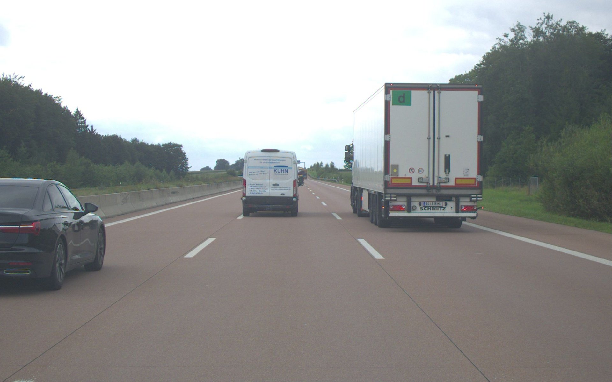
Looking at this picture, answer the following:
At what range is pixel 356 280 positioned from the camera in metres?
15.8

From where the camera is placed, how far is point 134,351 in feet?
30.8

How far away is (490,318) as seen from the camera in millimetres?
11538

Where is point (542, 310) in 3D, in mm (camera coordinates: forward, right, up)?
(12327, 2687, -1385)

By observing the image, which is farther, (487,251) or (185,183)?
(185,183)

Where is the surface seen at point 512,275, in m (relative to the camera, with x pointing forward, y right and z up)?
(16.78, 3.21, -1.35)

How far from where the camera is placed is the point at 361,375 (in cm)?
831

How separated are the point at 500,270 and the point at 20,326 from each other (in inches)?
354

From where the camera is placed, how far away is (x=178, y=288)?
1451cm

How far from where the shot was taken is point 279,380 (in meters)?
8.15

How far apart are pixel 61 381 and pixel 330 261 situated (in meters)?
11.1

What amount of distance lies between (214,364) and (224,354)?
38 centimetres

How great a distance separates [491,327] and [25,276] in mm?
5037

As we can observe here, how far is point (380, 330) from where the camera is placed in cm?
1081

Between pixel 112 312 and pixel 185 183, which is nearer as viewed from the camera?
pixel 112 312

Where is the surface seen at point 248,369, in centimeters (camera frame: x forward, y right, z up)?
(855, -44, -142)

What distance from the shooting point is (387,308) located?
12516mm

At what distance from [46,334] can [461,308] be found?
4724mm

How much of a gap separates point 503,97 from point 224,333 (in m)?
18.4

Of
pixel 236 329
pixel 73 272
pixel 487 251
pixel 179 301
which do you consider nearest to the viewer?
pixel 236 329

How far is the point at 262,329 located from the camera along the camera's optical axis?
35.6ft

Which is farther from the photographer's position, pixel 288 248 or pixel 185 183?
pixel 185 183

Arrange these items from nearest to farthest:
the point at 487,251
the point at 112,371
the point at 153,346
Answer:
the point at 112,371
the point at 153,346
the point at 487,251
